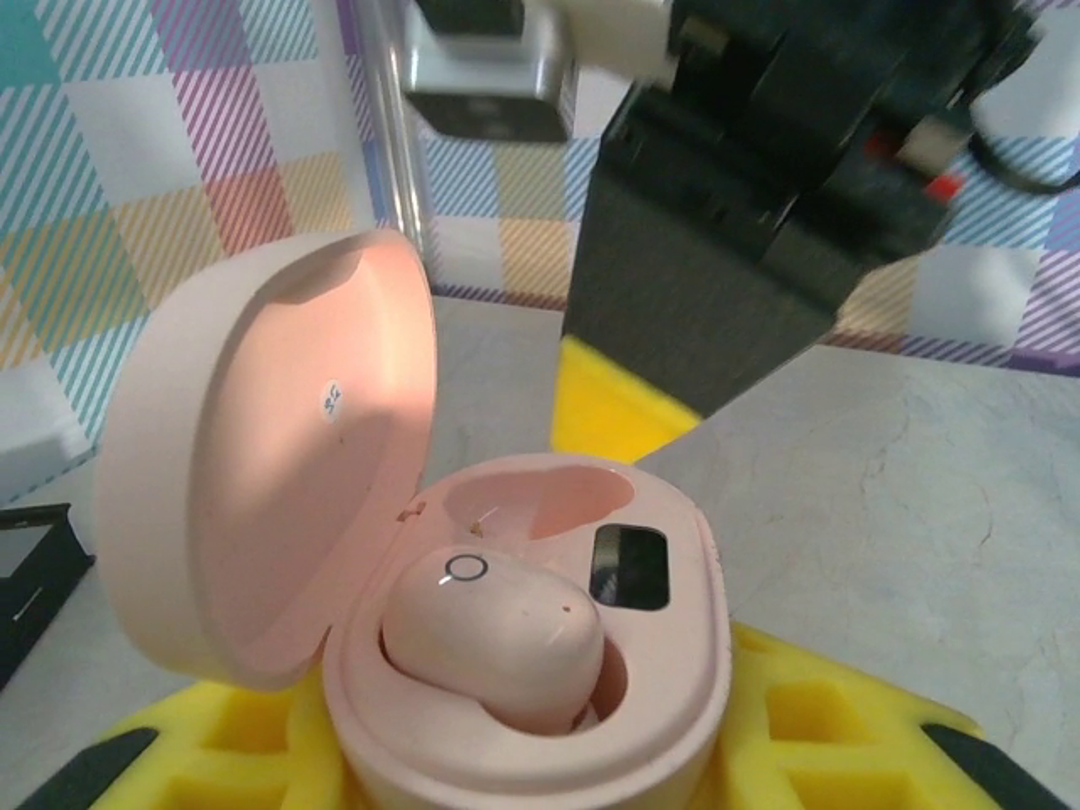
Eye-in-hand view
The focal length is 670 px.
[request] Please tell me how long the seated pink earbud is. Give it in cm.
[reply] Looks like 2 centimeters.
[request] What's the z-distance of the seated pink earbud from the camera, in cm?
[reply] Its depth is about 6 centimeters.
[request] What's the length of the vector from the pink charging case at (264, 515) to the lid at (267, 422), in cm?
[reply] Close to 1 centimeter.
